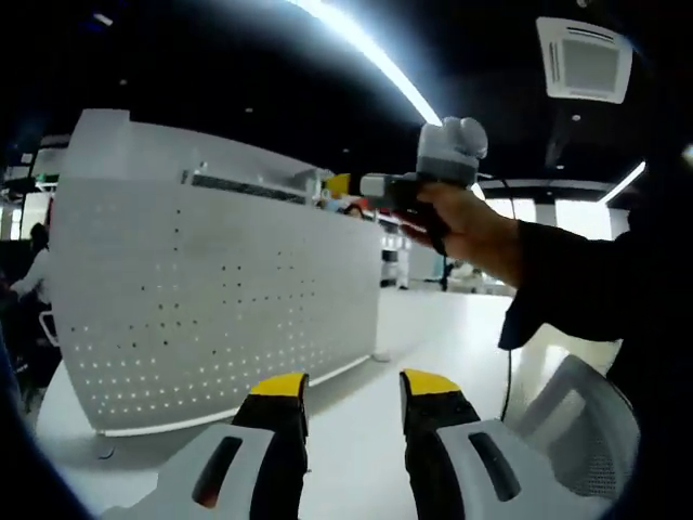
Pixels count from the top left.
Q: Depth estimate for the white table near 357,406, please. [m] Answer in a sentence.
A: From where the picture was taken, the white table near 357,406 is about 0.374 meters away.
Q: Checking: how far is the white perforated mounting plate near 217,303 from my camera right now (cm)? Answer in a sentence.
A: The white perforated mounting plate near 217,303 is at a depth of 29.8 centimeters.
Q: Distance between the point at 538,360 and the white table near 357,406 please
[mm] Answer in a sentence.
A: The segment joining the point at 538,360 and the white table near 357,406 has a length of 548 millimeters.
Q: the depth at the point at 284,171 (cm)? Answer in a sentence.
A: In camera coordinates, the point at 284,171 has a depth of 305.0 centimeters.
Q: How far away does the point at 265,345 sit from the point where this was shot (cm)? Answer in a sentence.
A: Measured from the camera, the point at 265,345 is 36.4 centimeters away.
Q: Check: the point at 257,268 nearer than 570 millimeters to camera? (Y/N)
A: Y
